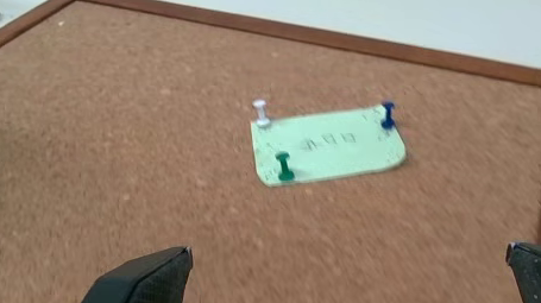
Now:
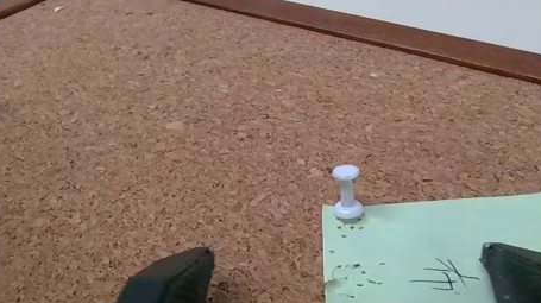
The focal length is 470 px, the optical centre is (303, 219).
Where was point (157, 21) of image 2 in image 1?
[135, 29]
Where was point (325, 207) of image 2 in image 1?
[251, 122]
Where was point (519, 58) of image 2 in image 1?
[354, 40]
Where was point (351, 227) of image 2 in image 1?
[264, 130]
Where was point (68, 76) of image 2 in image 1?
[89, 68]
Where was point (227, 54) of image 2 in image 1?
[186, 48]
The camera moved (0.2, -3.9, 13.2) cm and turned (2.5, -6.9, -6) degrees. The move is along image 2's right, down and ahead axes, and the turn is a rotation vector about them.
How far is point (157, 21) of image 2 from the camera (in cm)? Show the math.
Match in image 1: (135, 29)
Lens distortion: small
With the camera's turn undone = (135, 29) rotated by (-2.5, 6.9, 6) degrees = (217, 45)
Parallax in x = 217 - 157 = 60 px
Pixels from centre = 217 - 303 = -86 px
Depth = (focal length * move right - pixels from centre * move ahead) / parallax = (470 * 0.2 - (-86) * 13.2) / 60 = (94 - (-1135.2)) / 60 = 1229.2 / 60 = 20.5 cm
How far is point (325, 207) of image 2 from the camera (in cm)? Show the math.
Match in image 1: (251, 122)
Lens distortion: small
With the camera's turn undone = (251, 122) rotated by (-2.5, 6.9, 6) degrees = (317, 142)
Parallax in y = 142 - 207 = -65 px
Pixels from centre = 142 - 219 = -77 px
Depth = (focal length * move down - pixels from centre * move ahead) / parallax = (470 * (-3.9) - (-77) * 13.2) / (-65) = (-1833 - (-1016.4)) / (-65) = -816.6 / (-65) = 12.6 cm
